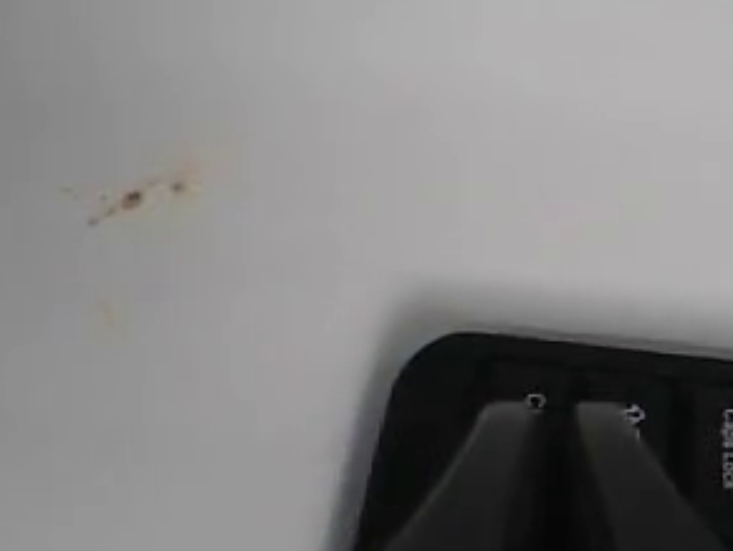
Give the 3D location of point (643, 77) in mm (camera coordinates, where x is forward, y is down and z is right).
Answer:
(284, -46, 64)

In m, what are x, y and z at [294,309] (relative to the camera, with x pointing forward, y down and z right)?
(0.260, 0.007, -0.014)

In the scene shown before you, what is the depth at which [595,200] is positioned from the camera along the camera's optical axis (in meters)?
0.271

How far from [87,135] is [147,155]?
1.4 centimetres

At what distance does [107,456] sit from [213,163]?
66 millimetres

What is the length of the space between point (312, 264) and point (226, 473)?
46 mm

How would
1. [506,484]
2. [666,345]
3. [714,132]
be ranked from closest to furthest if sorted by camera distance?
1. [506,484]
2. [666,345]
3. [714,132]

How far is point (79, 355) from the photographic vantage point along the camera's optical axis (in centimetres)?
25.5

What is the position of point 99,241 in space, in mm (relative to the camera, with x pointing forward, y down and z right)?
(265, -7, -54)

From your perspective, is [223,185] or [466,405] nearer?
[466,405]

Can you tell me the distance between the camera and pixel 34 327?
0.844ft

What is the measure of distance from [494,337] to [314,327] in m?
0.038

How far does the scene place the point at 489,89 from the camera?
28.2cm

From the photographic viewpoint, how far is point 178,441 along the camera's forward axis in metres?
0.248

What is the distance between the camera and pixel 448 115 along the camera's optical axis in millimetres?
279

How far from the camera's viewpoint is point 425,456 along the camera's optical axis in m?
0.231

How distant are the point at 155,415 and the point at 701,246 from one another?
0.119 metres

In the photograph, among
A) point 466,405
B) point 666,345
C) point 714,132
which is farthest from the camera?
point 714,132

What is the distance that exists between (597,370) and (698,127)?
7.5 centimetres

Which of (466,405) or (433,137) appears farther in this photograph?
(433,137)

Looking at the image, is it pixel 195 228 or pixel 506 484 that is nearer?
pixel 506 484

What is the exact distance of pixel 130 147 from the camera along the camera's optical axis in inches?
10.79

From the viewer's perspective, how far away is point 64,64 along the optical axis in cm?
28.2
